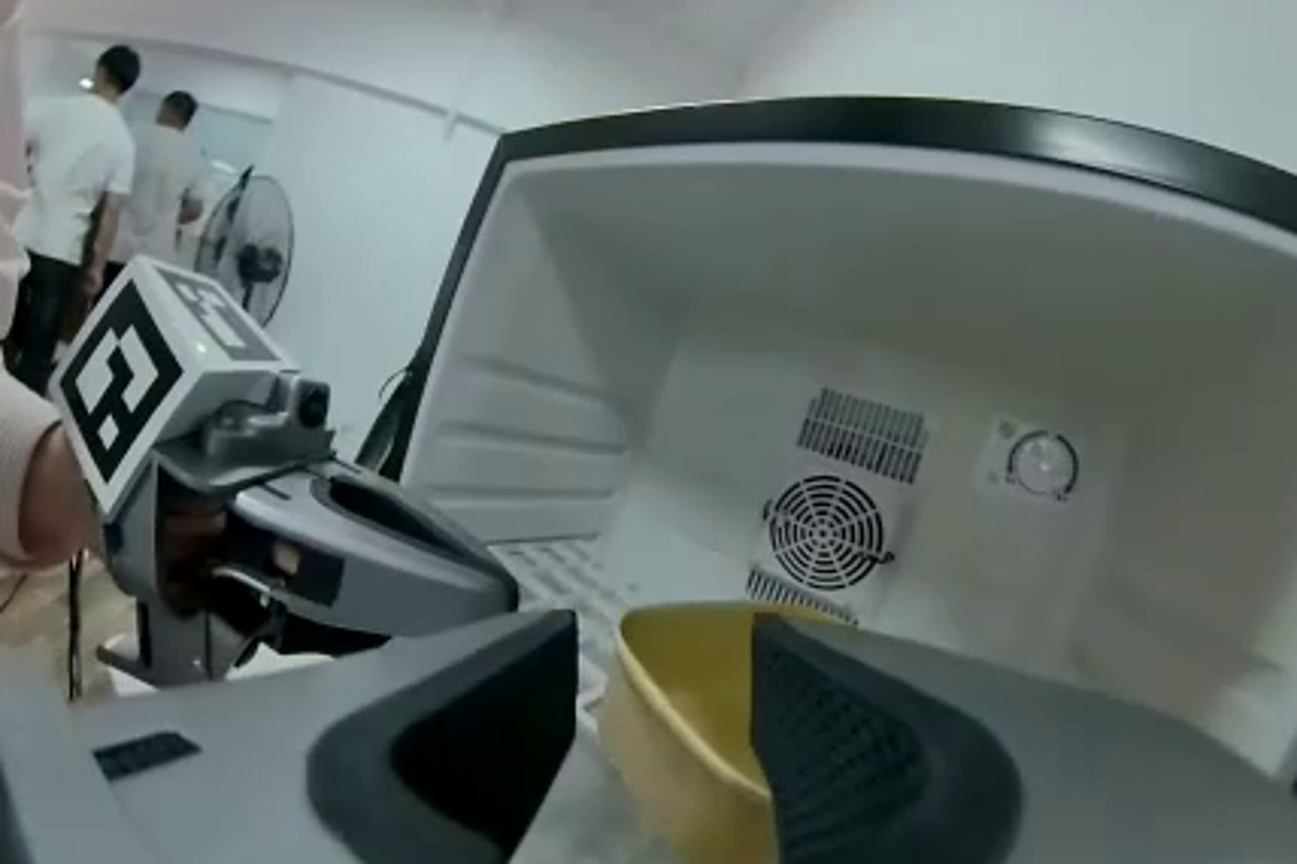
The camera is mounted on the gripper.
object width the fan grille at (x=828, y=529): 8.3 cm
